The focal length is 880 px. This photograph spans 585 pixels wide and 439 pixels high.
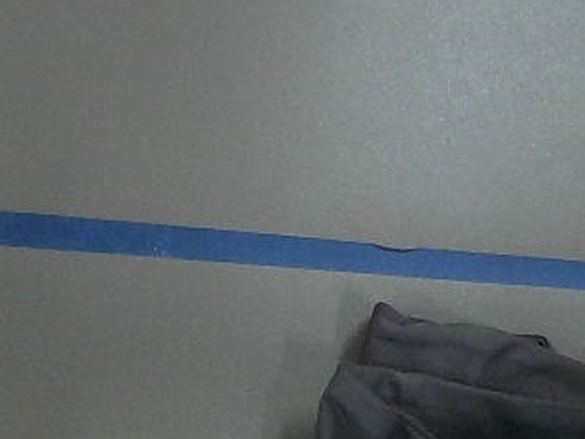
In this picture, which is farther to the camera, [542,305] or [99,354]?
[542,305]

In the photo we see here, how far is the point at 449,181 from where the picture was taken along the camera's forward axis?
294 mm

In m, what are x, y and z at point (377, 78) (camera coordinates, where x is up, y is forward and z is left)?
(0.048, 0.300, -0.029)

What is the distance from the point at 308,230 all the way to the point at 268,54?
0.062m

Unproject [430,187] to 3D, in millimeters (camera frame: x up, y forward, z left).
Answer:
(11, 292, -46)

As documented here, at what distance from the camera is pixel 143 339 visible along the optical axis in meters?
0.260

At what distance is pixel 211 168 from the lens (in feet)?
0.915

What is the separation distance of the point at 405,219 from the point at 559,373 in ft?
0.224

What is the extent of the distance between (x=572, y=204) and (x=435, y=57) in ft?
0.232

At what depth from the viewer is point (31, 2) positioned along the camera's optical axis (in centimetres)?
28.5

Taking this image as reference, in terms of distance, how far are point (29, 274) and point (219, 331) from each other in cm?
5.5

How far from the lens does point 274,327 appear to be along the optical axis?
267mm

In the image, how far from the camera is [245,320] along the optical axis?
266 millimetres

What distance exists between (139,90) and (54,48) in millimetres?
29

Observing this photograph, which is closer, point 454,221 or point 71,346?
point 71,346

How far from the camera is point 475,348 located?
0.266 meters

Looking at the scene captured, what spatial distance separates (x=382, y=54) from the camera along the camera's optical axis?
0.997ft

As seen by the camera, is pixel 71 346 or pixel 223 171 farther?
pixel 223 171

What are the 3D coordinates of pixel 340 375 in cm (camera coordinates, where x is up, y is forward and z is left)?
(-4.5, 26.1, -1.4)

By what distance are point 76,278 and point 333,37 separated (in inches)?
4.54

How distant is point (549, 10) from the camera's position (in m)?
0.325
